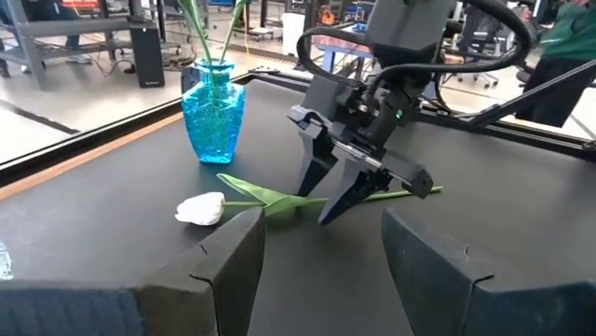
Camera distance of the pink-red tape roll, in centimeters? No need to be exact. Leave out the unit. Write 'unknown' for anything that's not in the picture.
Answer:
unknown
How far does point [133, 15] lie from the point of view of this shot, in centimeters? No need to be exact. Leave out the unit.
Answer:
340
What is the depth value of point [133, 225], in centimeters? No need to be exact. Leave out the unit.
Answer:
30
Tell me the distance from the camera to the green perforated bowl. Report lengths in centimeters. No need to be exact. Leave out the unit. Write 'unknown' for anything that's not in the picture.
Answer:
unknown
